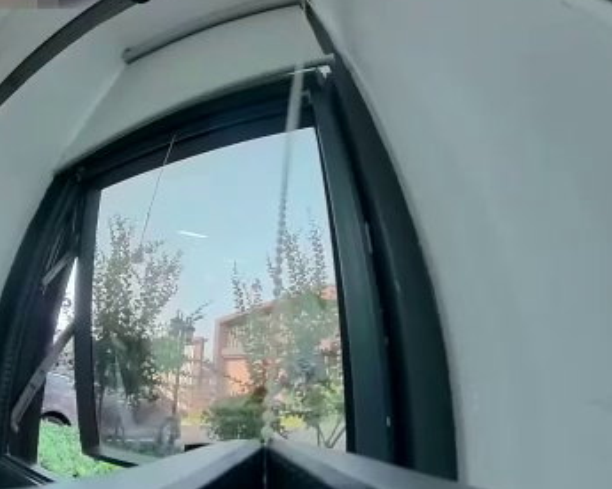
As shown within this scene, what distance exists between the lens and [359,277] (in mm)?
302

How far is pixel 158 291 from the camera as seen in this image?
534 mm

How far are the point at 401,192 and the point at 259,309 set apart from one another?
0.318 meters

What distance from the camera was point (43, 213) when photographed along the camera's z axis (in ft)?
1.623

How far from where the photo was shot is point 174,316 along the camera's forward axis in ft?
1.660

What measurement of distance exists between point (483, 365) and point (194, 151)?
66.4 centimetres

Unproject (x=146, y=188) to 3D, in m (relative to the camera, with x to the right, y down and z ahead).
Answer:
(-0.419, -0.167, 0.654)

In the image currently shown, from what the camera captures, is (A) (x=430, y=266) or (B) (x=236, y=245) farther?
(B) (x=236, y=245)

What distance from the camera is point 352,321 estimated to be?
274 mm

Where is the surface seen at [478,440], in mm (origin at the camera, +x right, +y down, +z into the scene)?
(128, 128, 143)

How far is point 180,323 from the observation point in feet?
1.639

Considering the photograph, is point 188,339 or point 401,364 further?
point 188,339

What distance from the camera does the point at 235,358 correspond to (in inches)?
18.03

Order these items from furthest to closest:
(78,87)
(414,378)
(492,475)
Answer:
(78,87)
(414,378)
(492,475)

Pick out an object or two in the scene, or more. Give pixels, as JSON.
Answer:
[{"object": "pale bar", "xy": [213, 34]}, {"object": "window", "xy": [213, 323]}]

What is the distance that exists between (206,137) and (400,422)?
633 millimetres

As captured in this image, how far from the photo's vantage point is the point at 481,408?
14.9 cm

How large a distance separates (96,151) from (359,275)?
70.2 cm
